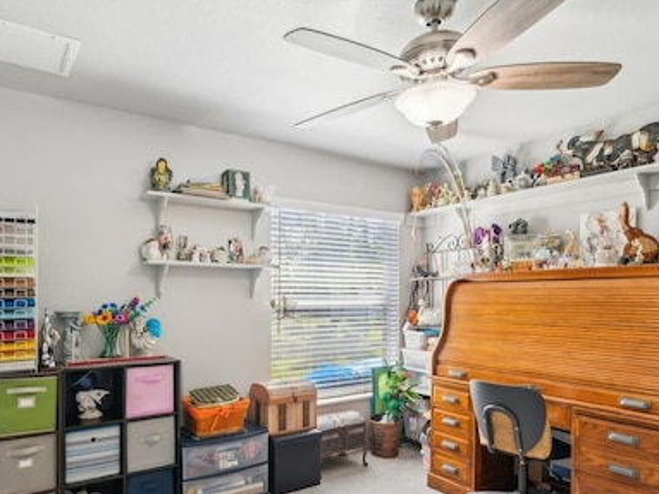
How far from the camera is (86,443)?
7.93ft

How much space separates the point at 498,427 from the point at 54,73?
309 centimetres

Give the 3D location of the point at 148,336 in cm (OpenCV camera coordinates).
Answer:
(-115, 57, 287)

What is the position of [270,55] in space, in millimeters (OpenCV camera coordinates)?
(-297, -910, 2388)

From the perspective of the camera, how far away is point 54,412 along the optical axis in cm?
232

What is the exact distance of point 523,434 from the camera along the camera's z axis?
2.60m

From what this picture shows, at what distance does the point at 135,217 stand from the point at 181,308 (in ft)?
2.24

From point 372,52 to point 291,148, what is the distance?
2.14m

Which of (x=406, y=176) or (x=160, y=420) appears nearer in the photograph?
(x=160, y=420)

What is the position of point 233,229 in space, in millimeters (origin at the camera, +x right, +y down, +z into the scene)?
(-727, -117, 3503)

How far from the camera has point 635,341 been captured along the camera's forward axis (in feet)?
8.40

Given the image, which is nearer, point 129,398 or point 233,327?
point 129,398

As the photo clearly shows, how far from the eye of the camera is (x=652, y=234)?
10.6 ft

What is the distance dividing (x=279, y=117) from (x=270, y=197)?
25.4 inches

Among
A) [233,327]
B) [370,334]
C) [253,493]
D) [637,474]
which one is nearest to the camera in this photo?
[637,474]

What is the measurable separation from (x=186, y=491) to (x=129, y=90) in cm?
236

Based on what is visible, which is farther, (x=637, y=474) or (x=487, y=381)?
(x=487, y=381)

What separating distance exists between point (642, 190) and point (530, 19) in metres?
2.10

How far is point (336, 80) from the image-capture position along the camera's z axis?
266 centimetres

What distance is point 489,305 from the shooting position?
327cm

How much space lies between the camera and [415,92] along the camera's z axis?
192cm

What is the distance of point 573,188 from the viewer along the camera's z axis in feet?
11.6

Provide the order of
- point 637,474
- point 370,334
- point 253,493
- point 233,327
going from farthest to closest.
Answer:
point 370,334, point 233,327, point 253,493, point 637,474
